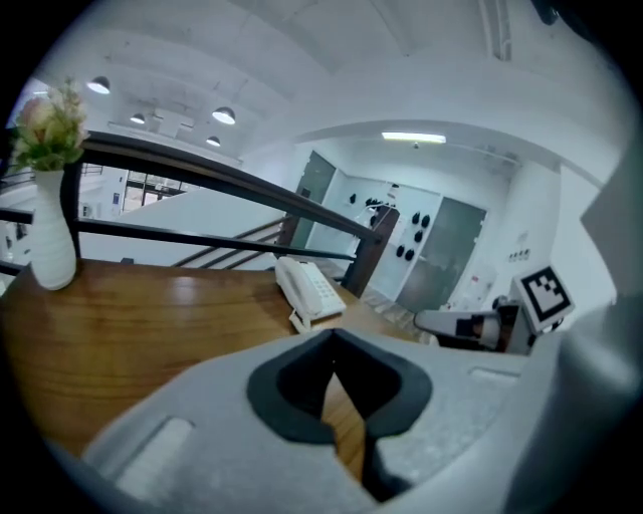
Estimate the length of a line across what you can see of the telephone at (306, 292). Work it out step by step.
Real size ≈ 25.7 cm
Opposite edges: (287, 257), (322, 320)
Apparent size = √((322 − 287)² + (320 − 257)²) = 72 px
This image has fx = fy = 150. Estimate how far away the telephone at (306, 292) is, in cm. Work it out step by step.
Depth = focal length × real size / apparent size = 150 × 25.7 / 72 = 53.5 cm
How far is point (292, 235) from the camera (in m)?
2.333
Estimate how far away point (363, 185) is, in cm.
422.0
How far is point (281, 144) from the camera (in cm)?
327.0
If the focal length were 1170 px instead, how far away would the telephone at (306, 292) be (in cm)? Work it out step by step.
Depth = focal length × real size / apparent size = 1170 × 25.7 / 72 = 417.6 cm
